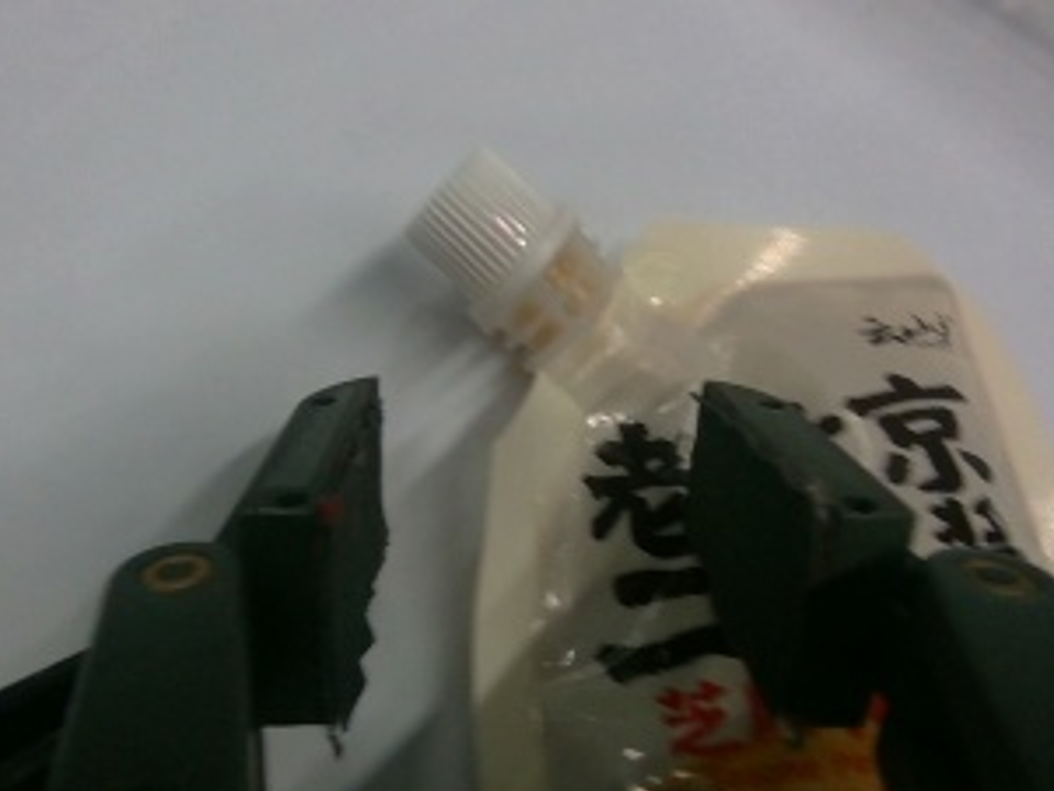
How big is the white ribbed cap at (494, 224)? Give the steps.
True size ~ 1.7 cm
Edge pixels: (451, 274), (527, 187)
Apparent size = sqrt((527 - 451)**2 + (274 - 187)**2) = 116 px
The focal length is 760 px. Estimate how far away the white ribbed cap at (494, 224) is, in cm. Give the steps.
Depth = focal length * true size / apparent size = 760 * 1.7 / 116 = 11.1 cm
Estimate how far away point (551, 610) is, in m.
0.10
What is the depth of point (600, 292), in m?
0.11
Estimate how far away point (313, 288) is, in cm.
12.3
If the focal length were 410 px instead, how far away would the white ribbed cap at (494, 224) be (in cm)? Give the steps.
Depth = focal length * true size / apparent size = 410 * 1.7 / 116 = 6.0 cm
